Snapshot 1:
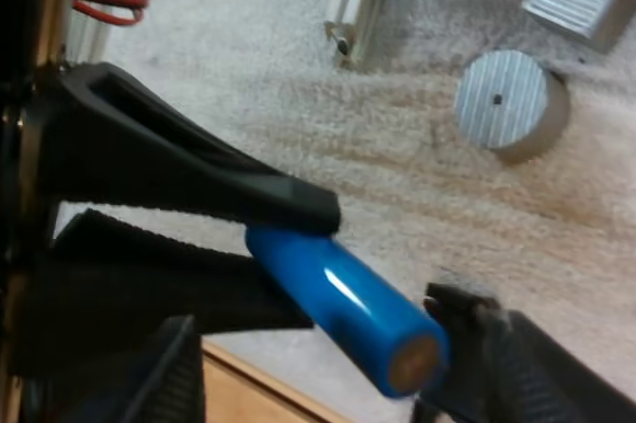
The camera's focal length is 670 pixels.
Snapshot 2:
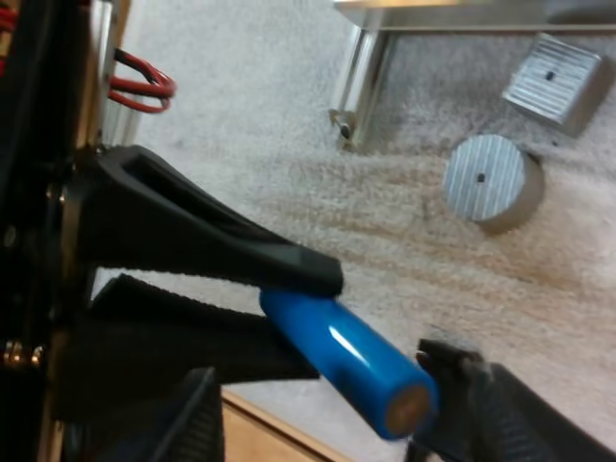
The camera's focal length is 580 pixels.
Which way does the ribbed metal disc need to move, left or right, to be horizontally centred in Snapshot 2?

left

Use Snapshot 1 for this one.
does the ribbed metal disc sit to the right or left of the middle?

right

